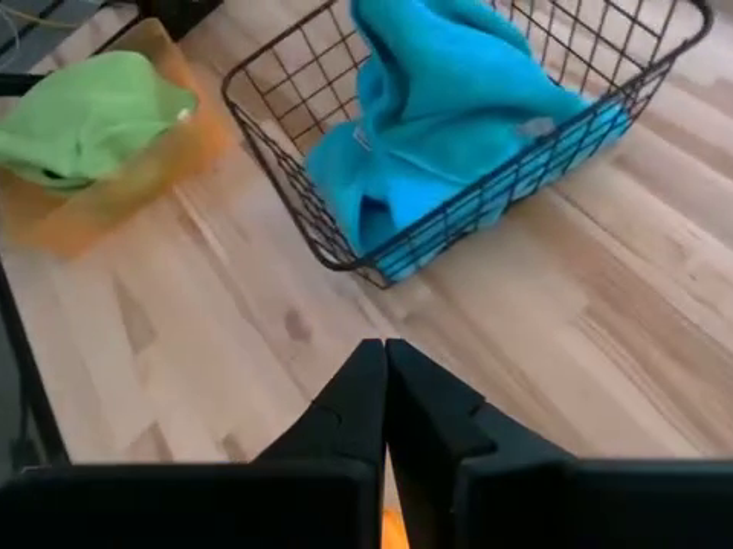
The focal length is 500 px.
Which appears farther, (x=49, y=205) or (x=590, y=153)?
(x=49, y=205)

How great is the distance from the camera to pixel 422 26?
360 millimetres

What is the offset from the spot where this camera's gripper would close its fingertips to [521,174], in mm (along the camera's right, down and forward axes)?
(104, -90, 248)

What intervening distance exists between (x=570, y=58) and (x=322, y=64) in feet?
0.839

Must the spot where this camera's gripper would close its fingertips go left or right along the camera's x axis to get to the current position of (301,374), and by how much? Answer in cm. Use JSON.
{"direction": "left", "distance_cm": 6.1}

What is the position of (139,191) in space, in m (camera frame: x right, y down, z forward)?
(-0.255, -0.093, 0.544)

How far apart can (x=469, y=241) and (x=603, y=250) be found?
0.103 m

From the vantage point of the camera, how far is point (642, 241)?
38.9 centimetres

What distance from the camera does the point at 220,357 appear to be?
0.452 m

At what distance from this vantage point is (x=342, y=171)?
0.434m

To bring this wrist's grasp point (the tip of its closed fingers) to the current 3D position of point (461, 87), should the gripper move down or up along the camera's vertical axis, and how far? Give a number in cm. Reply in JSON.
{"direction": "up", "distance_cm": 15.6}

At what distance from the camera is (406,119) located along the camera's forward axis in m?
0.402

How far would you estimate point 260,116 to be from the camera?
552 mm

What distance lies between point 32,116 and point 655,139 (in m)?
0.626

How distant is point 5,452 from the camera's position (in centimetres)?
141.3

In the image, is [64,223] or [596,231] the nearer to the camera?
[596,231]

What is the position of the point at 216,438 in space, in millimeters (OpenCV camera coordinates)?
(-131, 143, 424)

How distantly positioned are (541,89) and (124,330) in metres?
0.440

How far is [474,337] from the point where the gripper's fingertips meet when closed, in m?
0.299

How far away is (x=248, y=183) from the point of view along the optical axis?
519mm

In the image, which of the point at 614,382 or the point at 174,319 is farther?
the point at 174,319

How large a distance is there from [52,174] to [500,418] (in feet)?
1.987

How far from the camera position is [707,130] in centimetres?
40.6

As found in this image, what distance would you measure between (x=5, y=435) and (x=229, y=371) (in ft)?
4.747

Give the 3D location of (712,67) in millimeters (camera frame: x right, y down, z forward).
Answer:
(287, -172, 424)

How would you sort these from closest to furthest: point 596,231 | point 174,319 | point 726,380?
point 726,380 < point 596,231 < point 174,319

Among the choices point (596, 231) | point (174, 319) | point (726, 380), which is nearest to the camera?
point (726, 380)
